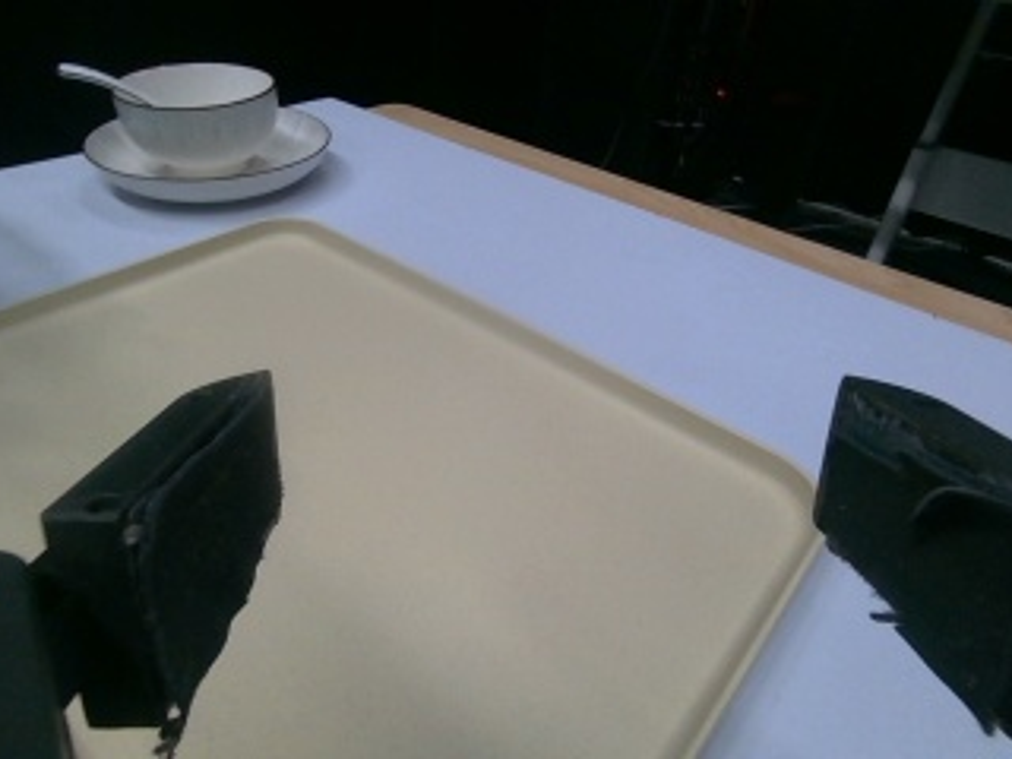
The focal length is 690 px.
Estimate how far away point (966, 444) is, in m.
0.069
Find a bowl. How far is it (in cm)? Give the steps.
Location: (203, 128)
Endpoints: (118, 117), (276, 117)
Size in pixels = 276 - 118 = 158 px
True size: about 10.5 cm
Distance from the camera = focal length * true size / size in pixels = 690 * 10.5 / 158 = 45.9 cm
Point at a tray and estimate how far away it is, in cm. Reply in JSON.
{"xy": [542, 545], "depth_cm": 26.4}
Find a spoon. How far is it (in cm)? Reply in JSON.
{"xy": [109, 80], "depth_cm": 48.3}
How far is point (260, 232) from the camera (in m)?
0.450
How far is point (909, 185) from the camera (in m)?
1.546
